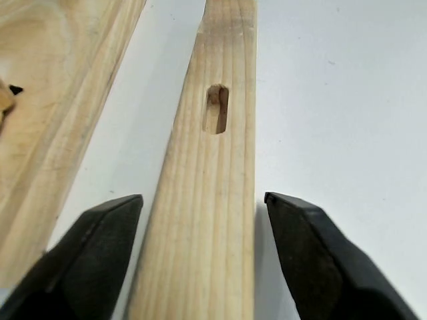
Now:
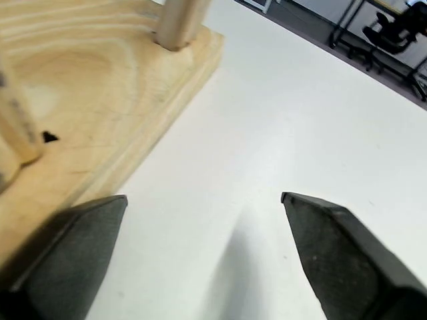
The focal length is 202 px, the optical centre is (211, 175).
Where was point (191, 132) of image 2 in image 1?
[150, 60]
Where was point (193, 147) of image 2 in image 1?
[156, 72]
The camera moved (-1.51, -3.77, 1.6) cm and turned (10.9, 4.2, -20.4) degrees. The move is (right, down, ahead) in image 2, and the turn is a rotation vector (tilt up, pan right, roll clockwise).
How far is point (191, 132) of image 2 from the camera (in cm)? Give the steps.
Match in image 1: (150, 60)
Lens distortion: small
Corrected for the turn = (150, 60) rotated by (-10.9, -4.2, 20.4) degrees = (175, 89)
Disparity in y = 89 - 132 = -43 px
Pixels from centre = 89 - 175 = -86 px
Depth = (focal length · move down - pixels from centre · move ahead) / disparity = (202 · (-3.77) - (-86) · 1.6) / (-43) = (-761.54 - (-137.6)) / (-43) = -623.94 / (-43) = 14.5 cm
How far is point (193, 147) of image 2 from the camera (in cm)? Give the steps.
Match in image 1: (156, 72)
Lens distortion: small
Corrected for the turn = (156, 72) rotated by (-10.9, -4.2, 20.4) degrees = (176, 101)
Disparity in y = 101 - 147 = -46 px
Pixels from centre = 101 - 175 = -74 px
Depth = (focal length · move down - pixels from centre · move ahead) / disparity = (202 · (-3.77) - (-74) · 1.6) / (-46) = (-761.54 - (-118.4)) / (-46) = -643.14 / (-46) = 14.0 cm
